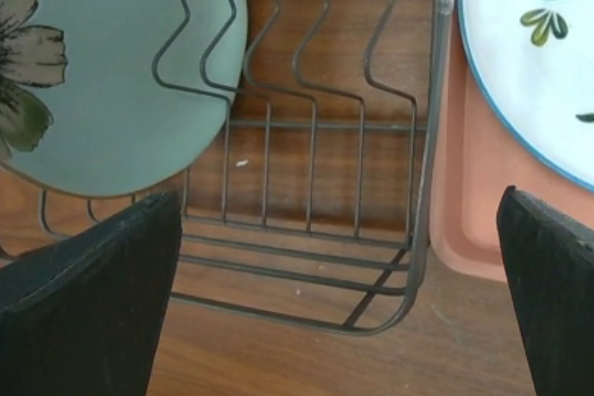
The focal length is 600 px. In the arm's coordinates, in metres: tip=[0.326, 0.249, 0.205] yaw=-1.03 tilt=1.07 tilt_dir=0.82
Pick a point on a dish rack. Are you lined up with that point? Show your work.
Dish rack: pixel (305, 201)
Going straight down, the gripper lands at: (490, 206)
Offset right in the image ~ -0.116 m
Offset up in the image ~ 0.003 m
Image right, in the arm's axes = (cos(yaw), sin(yaw)) = (cos(-1.03), sin(-1.03)) = (0.515, -0.857)
Image up, in the arm's axes = (-sin(yaw), cos(yaw)) = (0.857, 0.515)
Move = offset right * image right + offset up * image up = -0.116 * (0.515, -0.857) + 0.003 * (0.857, 0.515) = (-0.057, 0.101) m
Target = tip + move = (0.326, 0.249) + (-0.057, 0.101) = (0.269, 0.350) m
Length of the move = sqrt((-0.057)**2 + 0.101**2) = 0.116 m
Lined up (within 0.02 m)? 0.116 >= 0.02, so no
